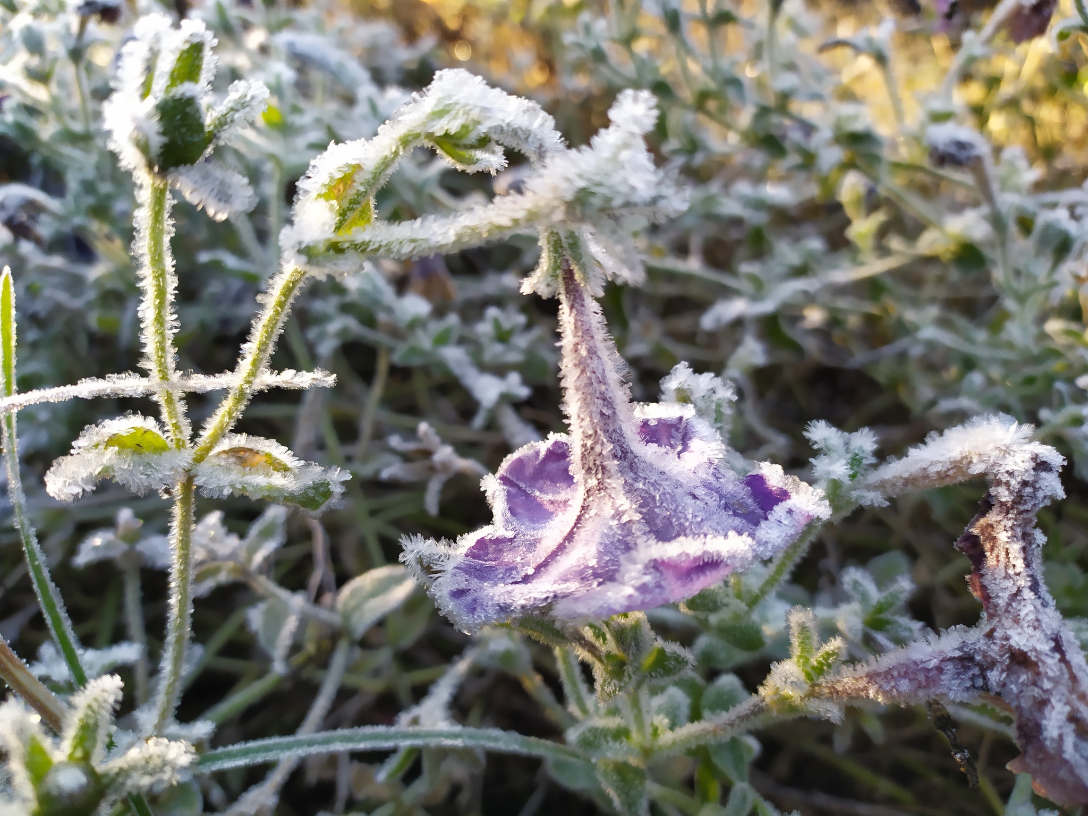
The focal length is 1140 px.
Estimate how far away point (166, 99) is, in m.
0.108
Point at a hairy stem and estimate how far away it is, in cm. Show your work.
Position in the image: (160, 298)
Edges: (149, 178), (175, 446)
Span in pixels = sqrt((175 - 149)^2 + (446 - 178)^2) = 269 px
Physical span: about 2.8 cm
Distance from the camera = focal length * physical span / span in pixels = 1140 * 2.8 / 269 = 11.9 cm
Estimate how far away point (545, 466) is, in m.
0.126
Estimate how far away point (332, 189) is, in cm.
10.8
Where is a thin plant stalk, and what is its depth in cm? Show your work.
Position in the image: (177, 604)
Edges: (160, 730), (188, 476)
Span in pixels = sqrt((188 - 160)^2 + (730 - 476)^2) = 256 px
Physical span: about 2.9 cm
Distance from the camera = focal length * physical span / span in pixels = 1140 * 2.9 / 256 = 12.9 cm
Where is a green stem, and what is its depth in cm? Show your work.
Position in the image: (382, 742)
Edges: (199, 758), (578, 752)
Span in pixels = sqrt((578 - 199)^2 + (758 - 752)^2) = 379 px
Physical span: about 4.4 cm
Distance from the camera = focal length * physical span / span in pixels = 1140 * 4.4 / 379 = 13.2 cm
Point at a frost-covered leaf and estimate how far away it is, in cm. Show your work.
Position in the image: (268, 474)
Edges: (197, 465), (343, 489)
Span in pixels = sqrt((343 - 197)^2 + (489 - 465)^2) = 148 px
Physical span: about 1.6 cm
Distance from the camera = focal length * physical span / span in pixels = 1140 * 1.6 / 148 = 12.3 cm
